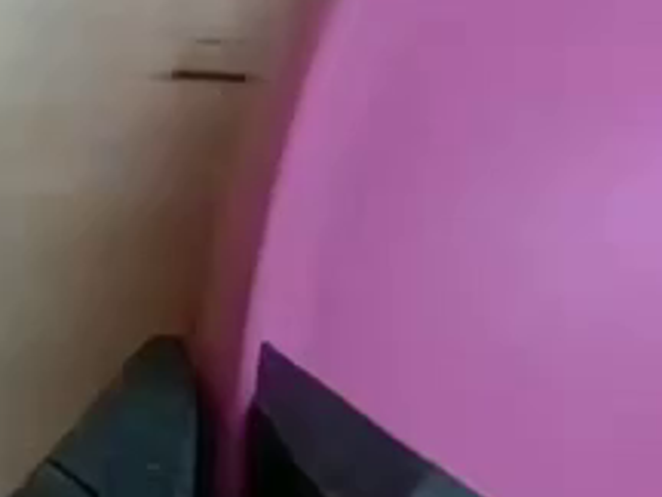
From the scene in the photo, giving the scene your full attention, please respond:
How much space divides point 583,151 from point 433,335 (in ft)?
0.123

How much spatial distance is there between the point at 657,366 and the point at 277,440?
0.102 m

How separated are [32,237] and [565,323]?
0.082m

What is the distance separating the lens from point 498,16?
0.454ft

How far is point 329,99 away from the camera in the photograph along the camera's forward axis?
120 millimetres

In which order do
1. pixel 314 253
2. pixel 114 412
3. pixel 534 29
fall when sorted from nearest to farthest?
pixel 114 412 → pixel 314 253 → pixel 534 29

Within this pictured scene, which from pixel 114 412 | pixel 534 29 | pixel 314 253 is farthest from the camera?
pixel 534 29

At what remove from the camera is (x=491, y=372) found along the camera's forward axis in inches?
5.75

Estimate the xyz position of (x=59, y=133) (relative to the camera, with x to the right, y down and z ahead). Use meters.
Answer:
(-0.030, -0.013, 0.108)

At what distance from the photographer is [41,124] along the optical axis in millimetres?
106

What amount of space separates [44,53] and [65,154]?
0.012 metres

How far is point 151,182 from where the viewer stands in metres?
0.118

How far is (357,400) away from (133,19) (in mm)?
55

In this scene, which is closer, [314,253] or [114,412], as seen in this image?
[114,412]

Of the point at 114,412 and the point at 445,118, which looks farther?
the point at 445,118

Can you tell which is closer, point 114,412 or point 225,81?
point 114,412

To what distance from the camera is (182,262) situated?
12.3cm

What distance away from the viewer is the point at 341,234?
124 millimetres

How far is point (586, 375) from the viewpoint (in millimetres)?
159

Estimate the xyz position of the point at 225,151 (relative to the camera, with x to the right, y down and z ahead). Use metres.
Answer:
(-0.014, -0.012, 0.126)

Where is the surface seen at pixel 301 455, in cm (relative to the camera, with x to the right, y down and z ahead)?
(-0.3, 1.6, 7.9)

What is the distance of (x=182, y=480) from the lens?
7.3 cm
